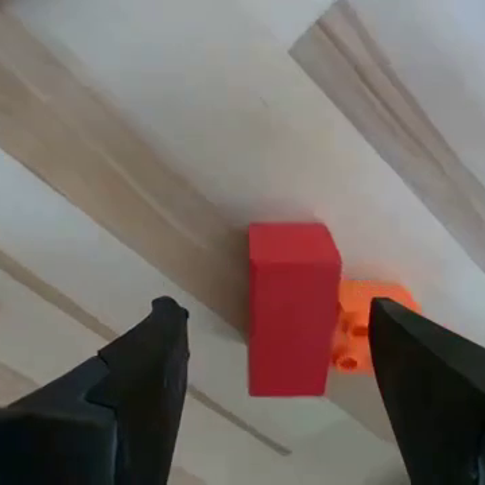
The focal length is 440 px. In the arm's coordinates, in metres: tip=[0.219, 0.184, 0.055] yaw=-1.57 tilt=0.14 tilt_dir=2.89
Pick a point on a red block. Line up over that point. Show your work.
Red block: at (295, 257)
Where the gripper would land: (273, 254)
Offset right in the picture ≈ 0.007 m
Offset up in the picture ≈ -0.001 m
Picture right, in the arm's axes = (cos(yaw), sin(yaw)) = (cos(-1.57), sin(-1.57)) = (0.001, -1.000)
Picture up, in the arm's axes = (-sin(yaw), cos(yaw)) = (1.000, 0.001)
Move = offset right × picture right + offset up × picture up = 0.007 × (0.001, -1.000) + (-0.001) × (1.000, 0.001) = (-0.001, -0.007) m
Goal = tip + move = (0.219, 0.184) + (-0.001, -0.007) = (0.218, 0.177) m
Length of the move = √((-0.001)² + (-0.007)²) = 0.007 m
Lined up before the move (within 0.02 m)? 0.007 < 0.02, so yes
